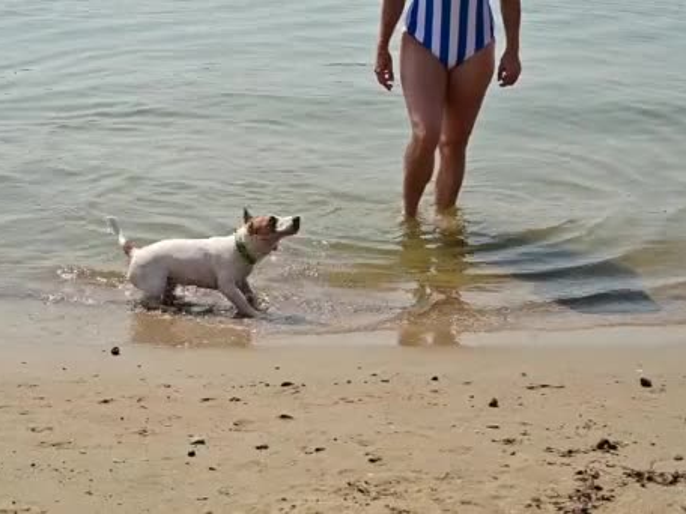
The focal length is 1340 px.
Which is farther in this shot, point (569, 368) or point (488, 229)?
point (488, 229)

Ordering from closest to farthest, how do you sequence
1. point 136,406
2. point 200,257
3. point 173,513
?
point 173,513 → point 136,406 → point 200,257

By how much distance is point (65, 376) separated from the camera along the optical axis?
186 inches

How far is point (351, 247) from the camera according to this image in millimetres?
6848

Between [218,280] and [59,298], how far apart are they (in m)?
0.74

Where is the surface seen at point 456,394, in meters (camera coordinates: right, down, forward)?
(0.37, 0.45, 4.42)

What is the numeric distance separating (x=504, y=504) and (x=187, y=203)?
4.42 meters

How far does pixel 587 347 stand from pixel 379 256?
1746 mm

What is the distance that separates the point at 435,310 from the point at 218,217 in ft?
6.22

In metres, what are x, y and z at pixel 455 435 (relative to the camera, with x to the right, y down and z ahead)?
(0.33, 0.53, 3.97)

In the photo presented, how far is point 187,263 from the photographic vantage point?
19.5ft

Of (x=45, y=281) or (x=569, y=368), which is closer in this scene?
(x=569, y=368)

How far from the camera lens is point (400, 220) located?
24.0 ft

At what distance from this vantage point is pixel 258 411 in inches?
166

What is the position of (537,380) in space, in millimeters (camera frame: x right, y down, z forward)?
(666, 424, 4603)

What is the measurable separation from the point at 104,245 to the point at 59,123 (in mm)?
2902

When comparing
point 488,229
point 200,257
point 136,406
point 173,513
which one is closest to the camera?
point 173,513

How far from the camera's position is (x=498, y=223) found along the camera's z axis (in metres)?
7.36

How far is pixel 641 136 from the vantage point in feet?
30.3

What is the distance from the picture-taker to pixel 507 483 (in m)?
3.58

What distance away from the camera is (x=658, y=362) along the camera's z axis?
491 cm

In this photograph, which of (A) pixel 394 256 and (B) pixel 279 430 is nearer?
(B) pixel 279 430

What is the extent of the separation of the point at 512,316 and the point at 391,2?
6.05 feet
